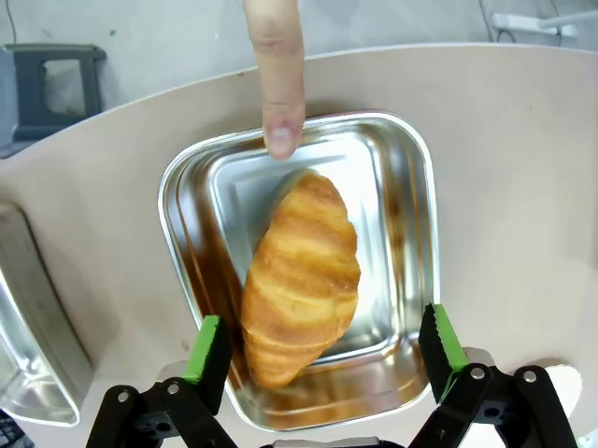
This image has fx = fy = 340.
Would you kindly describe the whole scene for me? A golden-brown croissant lies in a shiny metal tray on a pale table, with a person's finger pointing down into the tray from above. Two black gripper jaws with green tips reach in from the bottom of the view. Part of another metal tray is on the left, and a dark stool stands on the grey floor beyond the table.
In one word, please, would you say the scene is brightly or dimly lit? Brightly
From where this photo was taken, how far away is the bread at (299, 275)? Approx. 6.8 inches.
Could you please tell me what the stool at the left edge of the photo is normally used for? A stool is normally used for sitting on.
